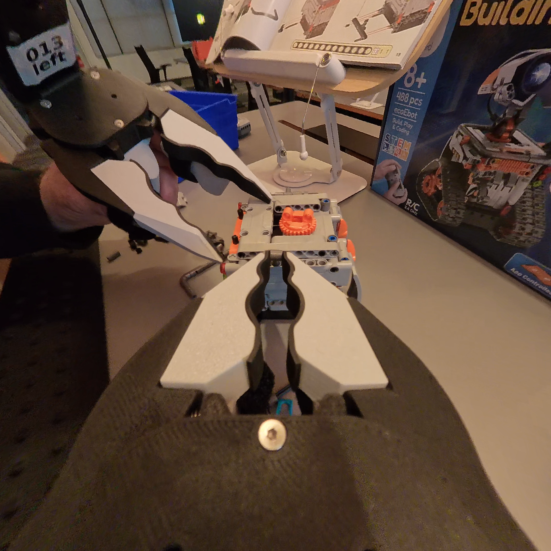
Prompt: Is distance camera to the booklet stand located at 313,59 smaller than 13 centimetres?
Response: no

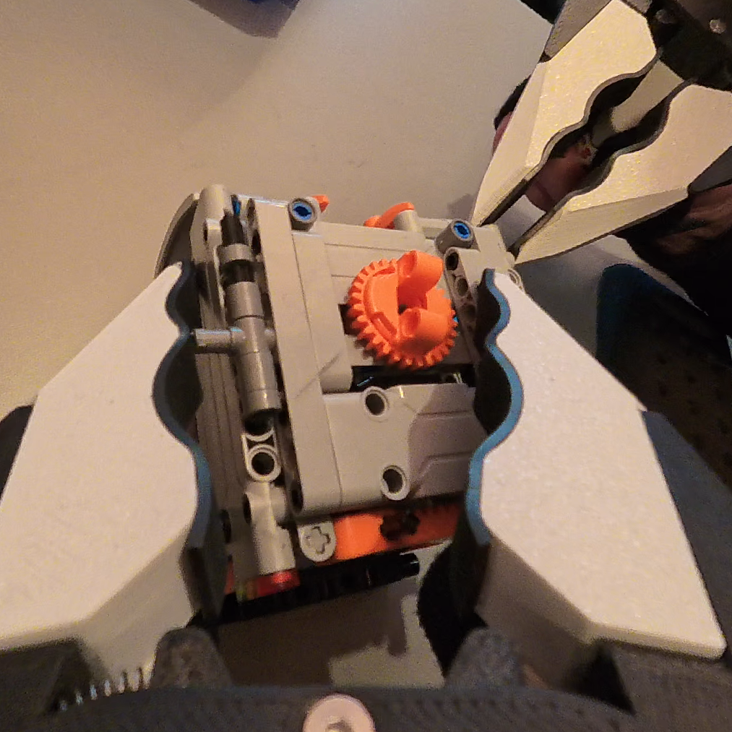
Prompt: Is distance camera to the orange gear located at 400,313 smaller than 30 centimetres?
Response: yes

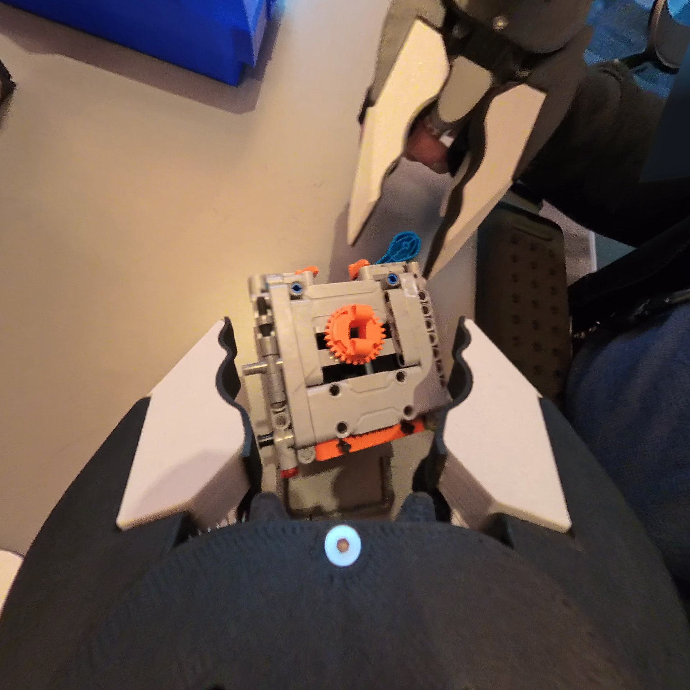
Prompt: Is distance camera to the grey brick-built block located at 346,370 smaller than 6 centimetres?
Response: no

